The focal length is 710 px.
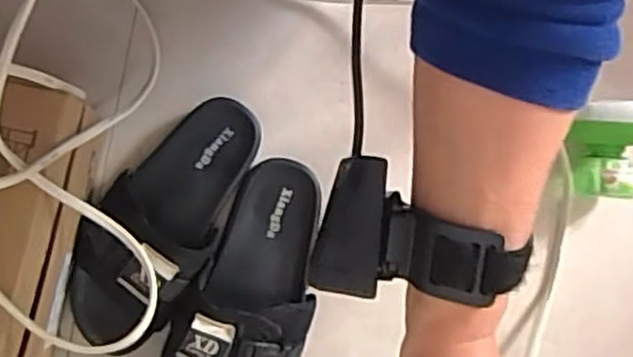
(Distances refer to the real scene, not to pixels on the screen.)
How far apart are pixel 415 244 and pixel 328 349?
32.2 cm

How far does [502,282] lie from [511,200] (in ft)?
0.126

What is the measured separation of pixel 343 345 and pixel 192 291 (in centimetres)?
15.7

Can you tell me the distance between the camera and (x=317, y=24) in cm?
69.2

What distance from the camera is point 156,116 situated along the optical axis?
0.649 m

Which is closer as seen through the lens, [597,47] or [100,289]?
[597,47]

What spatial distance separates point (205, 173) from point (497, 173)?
34.4 cm

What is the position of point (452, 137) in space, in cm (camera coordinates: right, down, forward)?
(6.1, -2.1, 35.4)

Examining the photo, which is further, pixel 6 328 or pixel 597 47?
pixel 6 328

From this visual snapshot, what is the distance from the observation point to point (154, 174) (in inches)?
24.92

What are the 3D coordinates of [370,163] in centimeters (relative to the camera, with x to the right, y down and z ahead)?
(2.5, -0.8, 37.9)

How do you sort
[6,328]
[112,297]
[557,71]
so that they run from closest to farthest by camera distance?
[557,71], [6,328], [112,297]

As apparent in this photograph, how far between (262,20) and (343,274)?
14.78 inches

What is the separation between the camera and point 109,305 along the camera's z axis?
610mm

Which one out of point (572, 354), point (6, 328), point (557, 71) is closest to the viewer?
point (557, 71)

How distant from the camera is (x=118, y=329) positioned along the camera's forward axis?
2.009ft

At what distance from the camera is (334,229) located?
1.248ft

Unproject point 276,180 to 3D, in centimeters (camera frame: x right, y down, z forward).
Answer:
(-3.9, 0.1, 64.8)

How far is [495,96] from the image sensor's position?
341 mm

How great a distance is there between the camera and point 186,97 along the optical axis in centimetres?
65.6

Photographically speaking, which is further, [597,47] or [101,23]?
[101,23]

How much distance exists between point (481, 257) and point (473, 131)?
5.8cm

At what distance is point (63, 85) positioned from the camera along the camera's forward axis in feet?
1.648
